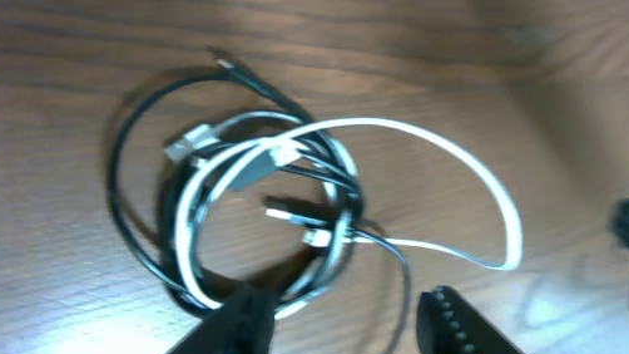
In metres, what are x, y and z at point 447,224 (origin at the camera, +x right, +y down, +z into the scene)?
(0.105, 0.037, 0.313)

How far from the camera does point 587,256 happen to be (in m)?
0.401

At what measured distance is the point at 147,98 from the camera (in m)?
0.218

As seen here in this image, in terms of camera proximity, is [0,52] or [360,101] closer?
[0,52]

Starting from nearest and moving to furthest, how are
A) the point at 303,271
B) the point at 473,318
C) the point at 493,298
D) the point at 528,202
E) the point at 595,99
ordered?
the point at 473,318, the point at 303,271, the point at 493,298, the point at 528,202, the point at 595,99

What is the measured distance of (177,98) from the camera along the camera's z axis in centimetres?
22.5

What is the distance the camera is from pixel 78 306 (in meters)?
0.204

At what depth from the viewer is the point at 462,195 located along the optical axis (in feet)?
1.054

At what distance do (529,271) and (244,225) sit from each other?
0.270 meters

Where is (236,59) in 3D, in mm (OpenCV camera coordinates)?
(-45, -68, 240)

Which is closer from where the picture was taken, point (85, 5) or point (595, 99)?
point (85, 5)

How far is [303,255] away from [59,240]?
128 mm

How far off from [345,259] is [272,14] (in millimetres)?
161

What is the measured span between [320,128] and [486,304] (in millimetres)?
214

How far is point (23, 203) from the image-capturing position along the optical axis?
19.5 cm

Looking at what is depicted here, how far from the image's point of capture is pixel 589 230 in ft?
1.327

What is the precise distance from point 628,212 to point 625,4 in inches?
16.87

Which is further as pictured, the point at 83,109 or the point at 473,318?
the point at 83,109

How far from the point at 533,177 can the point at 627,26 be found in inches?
10.33

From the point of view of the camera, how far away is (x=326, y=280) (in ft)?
0.836

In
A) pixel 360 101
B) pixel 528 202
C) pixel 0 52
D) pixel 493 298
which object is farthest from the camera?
pixel 528 202

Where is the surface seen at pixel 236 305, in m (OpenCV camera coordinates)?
(-0.016, 0.026, 0.084)

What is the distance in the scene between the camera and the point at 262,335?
99 mm
